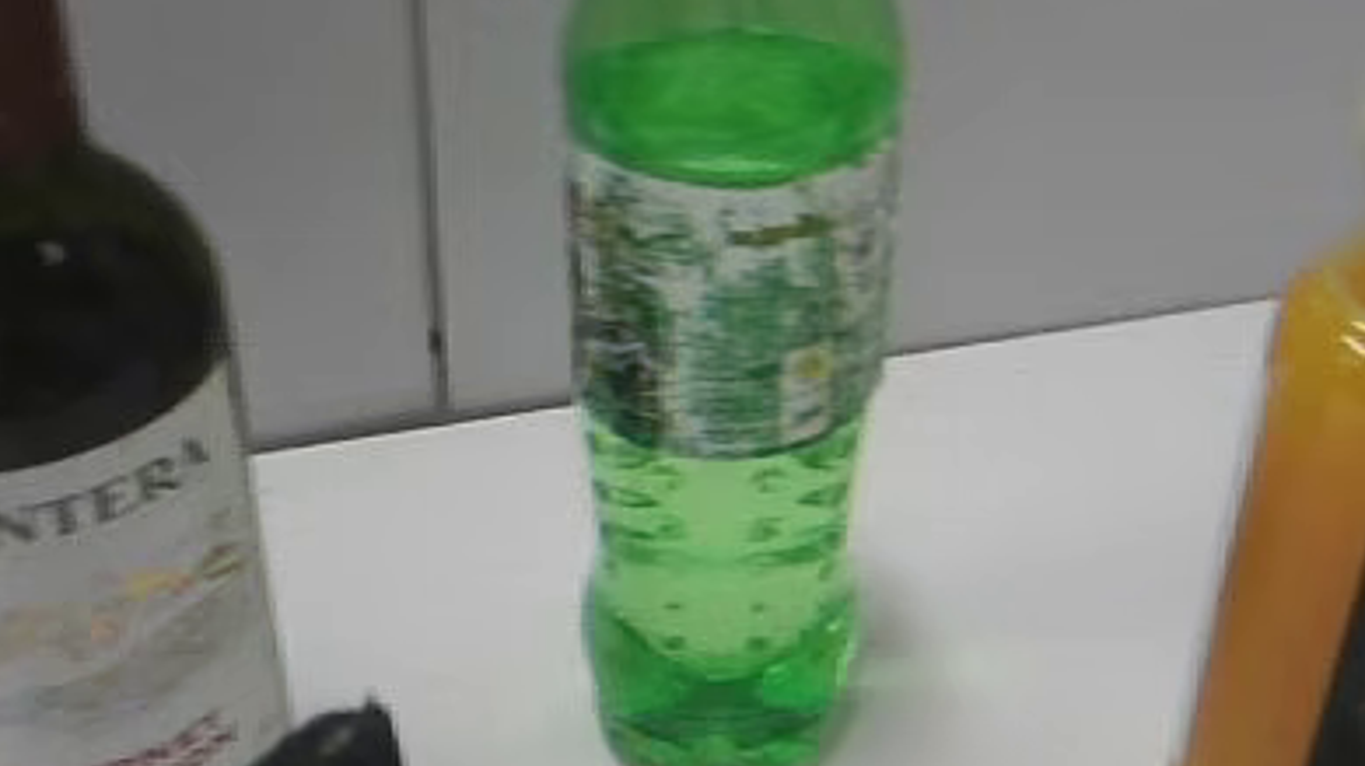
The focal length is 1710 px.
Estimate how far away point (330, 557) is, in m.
0.50
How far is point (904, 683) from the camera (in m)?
0.46
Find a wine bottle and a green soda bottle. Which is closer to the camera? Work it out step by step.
Wine bottle: at (15, 320), depth: about 27.2 cm
Green soda bottle: at (729, 47), depth: about 31.6 cm
Compare the depths: 27.2 < 31.6
Closer: wine bottle
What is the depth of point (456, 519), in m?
0.52
